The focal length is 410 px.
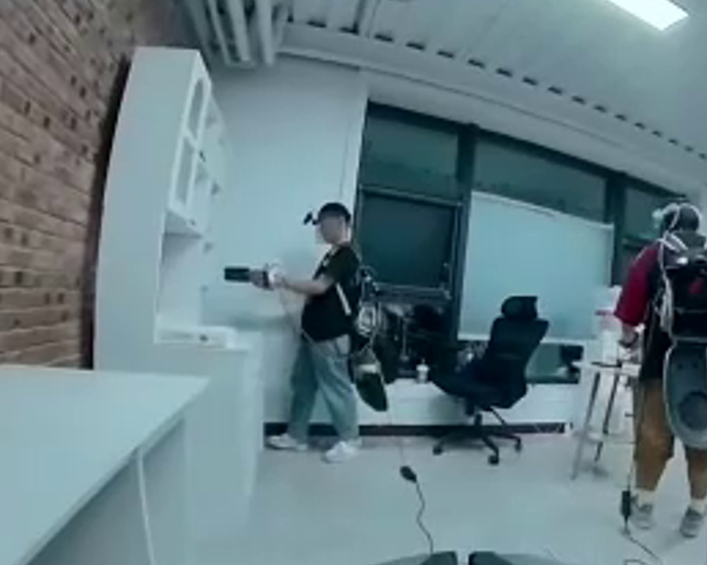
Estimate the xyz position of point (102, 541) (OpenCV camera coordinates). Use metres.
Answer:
(-0.594, 0.544, 0.797)

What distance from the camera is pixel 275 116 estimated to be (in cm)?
322.5

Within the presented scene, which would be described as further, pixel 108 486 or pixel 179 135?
pixel 179 135

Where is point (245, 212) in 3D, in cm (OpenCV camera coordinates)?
(-79.4, -51.3, 313.1)

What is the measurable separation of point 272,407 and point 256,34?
2644 mm

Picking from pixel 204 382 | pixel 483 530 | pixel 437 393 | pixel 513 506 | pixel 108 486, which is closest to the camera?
pixel 108 486

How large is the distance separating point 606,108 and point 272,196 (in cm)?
314.9

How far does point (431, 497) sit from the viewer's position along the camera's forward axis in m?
2.048

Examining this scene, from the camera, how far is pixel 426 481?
2.273 m

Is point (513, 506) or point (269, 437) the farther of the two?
point (269, 437)

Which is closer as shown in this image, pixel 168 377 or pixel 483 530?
pixel 168 377

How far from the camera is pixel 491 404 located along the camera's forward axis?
2.889 m

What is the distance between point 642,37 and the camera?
2365 millimetres

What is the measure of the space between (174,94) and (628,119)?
3.923m

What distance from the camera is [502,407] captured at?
2863mm

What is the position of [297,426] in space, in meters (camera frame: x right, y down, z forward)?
(-0.429, 1.016, 2.911)

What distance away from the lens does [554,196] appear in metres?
3.858

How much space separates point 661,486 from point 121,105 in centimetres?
366.1

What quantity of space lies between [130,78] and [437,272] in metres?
2.748

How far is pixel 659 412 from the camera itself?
1.481 metres

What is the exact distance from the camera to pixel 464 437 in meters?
3.011

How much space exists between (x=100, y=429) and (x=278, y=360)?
2.399 meters

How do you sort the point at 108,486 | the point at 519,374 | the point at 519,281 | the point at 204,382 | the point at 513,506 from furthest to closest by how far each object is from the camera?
the point at 519,281, the point at 519,374, the point at 513,506, the point at 204,382, the point at 108,486
